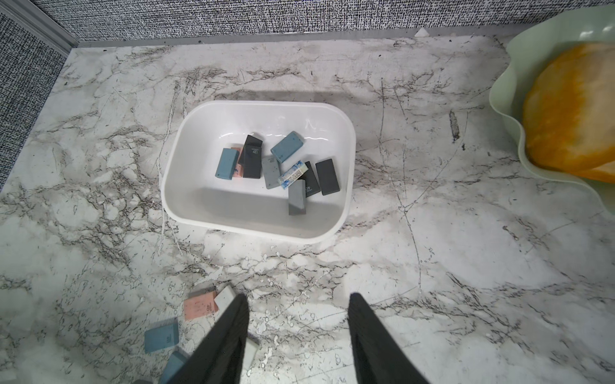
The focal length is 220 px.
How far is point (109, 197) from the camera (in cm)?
38.1
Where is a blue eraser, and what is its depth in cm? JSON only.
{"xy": [291, 143], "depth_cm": 32.6}
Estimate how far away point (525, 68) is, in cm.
26.2
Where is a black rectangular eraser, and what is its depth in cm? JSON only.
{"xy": [325, 168], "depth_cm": 31.0}
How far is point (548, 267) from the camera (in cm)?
24.3
